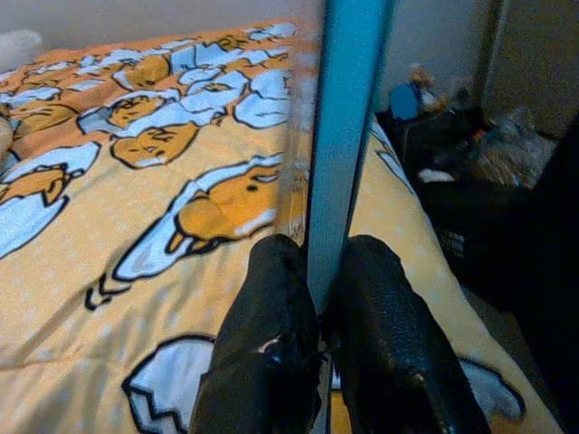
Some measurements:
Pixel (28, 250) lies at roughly 0.377 m from the camera.
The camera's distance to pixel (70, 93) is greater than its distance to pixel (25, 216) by 0.412 m.
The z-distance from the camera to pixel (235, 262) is 0.322 m.
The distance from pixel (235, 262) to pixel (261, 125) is 0.272 m.
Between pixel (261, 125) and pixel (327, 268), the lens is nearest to pixel (327, 268).
